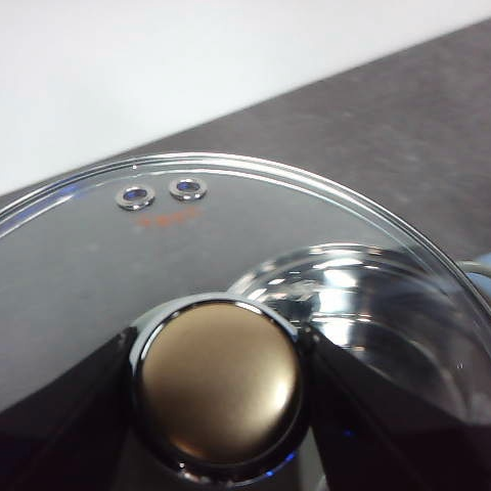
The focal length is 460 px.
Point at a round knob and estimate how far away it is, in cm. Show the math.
Position in the image: (221, 386)
Edges: (139, 383), (300, 383)
Size in the image = 300 − 139 = 161 px
True size ≈ 3.7 cm
Depth = focal length × true size ÷ size in the image = 460 × 3.7 ÷ 161 = 10.6 cm
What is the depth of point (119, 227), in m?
0.199
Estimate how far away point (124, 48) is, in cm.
72.1
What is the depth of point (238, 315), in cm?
11.4
